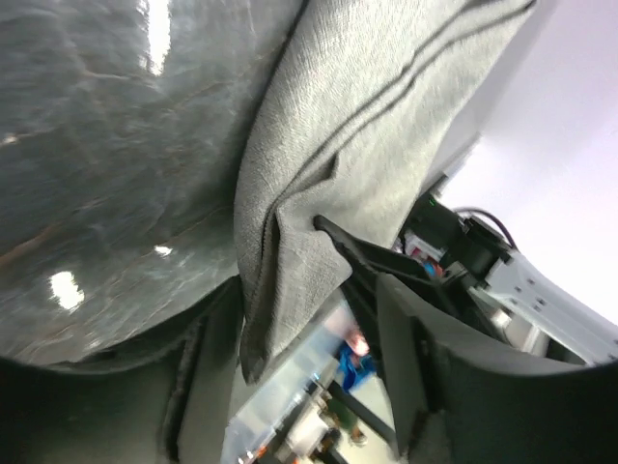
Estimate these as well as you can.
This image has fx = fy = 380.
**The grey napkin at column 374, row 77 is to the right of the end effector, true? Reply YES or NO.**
YES

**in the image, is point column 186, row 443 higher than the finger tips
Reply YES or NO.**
NO

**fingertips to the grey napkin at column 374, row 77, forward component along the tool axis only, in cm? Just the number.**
9

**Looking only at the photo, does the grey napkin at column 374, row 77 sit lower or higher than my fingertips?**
higher

